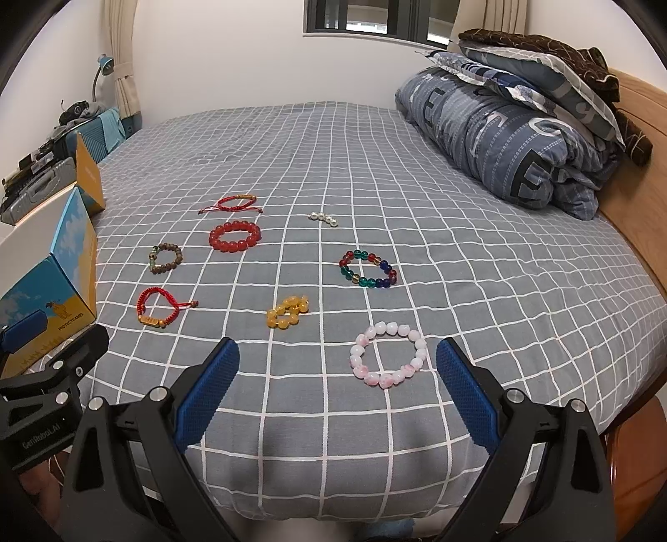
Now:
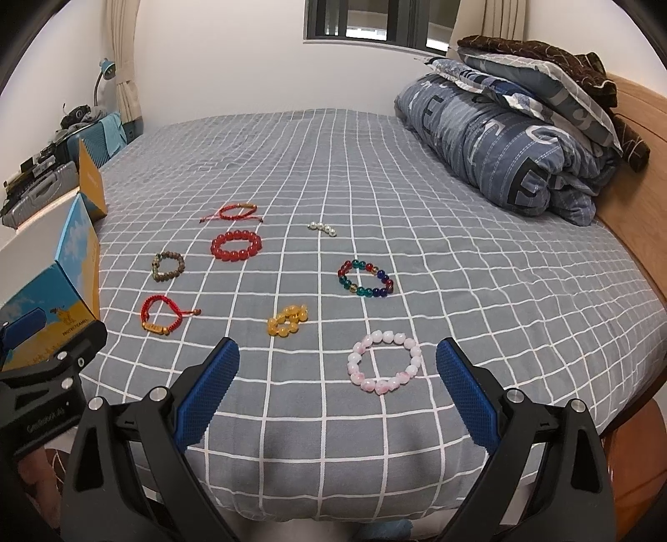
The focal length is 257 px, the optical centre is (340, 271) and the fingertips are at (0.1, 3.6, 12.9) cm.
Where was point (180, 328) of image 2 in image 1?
[177, 320]
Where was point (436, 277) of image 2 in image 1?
[440, 268]
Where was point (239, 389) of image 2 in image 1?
[237, 384]
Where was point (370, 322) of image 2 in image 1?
[373, 313]
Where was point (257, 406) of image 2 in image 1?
[256, 401]
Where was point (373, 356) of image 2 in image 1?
[376, 348]
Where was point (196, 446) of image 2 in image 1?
[196, 445]
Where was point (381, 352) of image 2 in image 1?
[385, 345]
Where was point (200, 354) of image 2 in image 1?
[197, 348]
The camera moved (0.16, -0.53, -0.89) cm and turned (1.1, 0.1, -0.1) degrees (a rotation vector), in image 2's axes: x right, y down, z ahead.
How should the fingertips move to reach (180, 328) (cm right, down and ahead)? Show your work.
In image 1: (177, 320)
Lens distortion: too large to triangulate
Depth by eye: about 23.4 cm
Right of the camera: about -17.3 cm
Down from the camera: about 6.1 cm
From the fingertips = (right, down, depth) - fingertips = (-17.3, 6.1, 23.4) - (0.1, 3.6, 12.9) = (-17.4, 2.5, 10.5) cm
Between the fingers? no
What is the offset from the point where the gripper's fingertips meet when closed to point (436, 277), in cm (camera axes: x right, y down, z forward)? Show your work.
In image 1: (440, 268)
Lens distortion: small
Corrected for the turn = (440, 268) rotated by (-1.1, -0.1, 0.1) degrees = (439, 273)
Shift in y = 273 - 277 = -4 px, too small to triangulate
Depth by eye: about 31.8 cm
Right of the camera: about 12.5 cm
Down from the camera: about 0.8 cm
From the fingertips = (right, down, depth) - fingertips = (12.5, 0.8, 31.8) - (0.1, 3.6, 12.9) = (12.4, -2.8, 18.9) cm
Between the fingers? no
